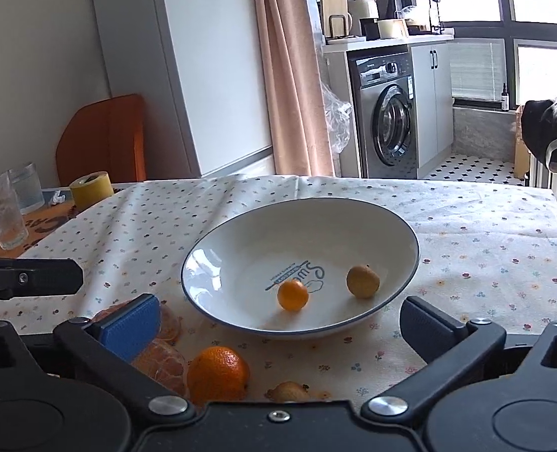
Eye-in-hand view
The spot at (354,260) appears at a camera distance of 0.348 m.
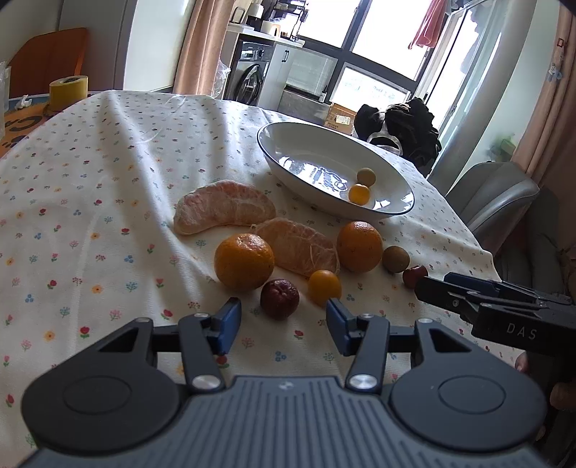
The spot at (70,167) appears at a camera distance of 0.207 m.
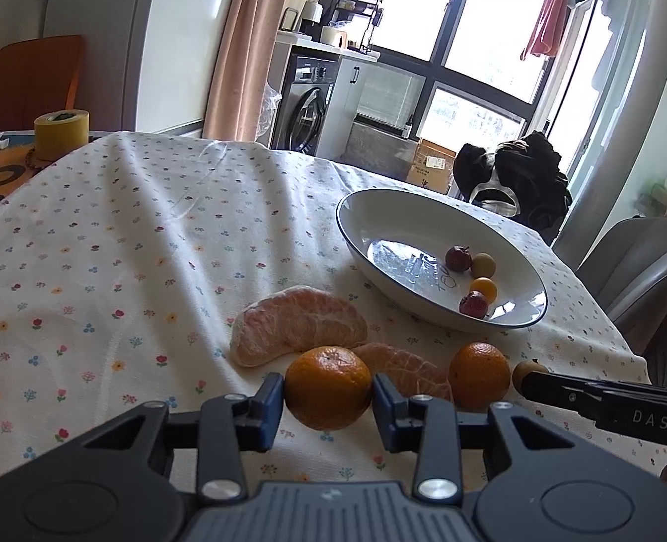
The spot at (245,340) appears at a camera distance of 0.201 m.
